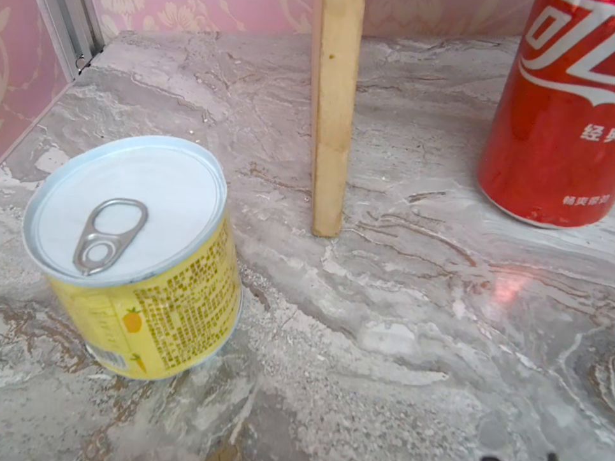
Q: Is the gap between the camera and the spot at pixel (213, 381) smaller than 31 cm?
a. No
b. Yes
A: b
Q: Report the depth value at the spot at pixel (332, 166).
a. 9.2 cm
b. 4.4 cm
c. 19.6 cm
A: c
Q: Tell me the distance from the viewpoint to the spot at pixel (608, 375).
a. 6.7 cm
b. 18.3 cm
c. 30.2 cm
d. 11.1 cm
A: b
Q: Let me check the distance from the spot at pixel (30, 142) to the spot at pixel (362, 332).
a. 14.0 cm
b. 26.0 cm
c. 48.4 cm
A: b
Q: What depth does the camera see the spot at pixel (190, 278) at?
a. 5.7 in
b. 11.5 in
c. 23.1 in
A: a
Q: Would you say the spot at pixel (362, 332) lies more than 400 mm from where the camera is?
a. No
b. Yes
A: a
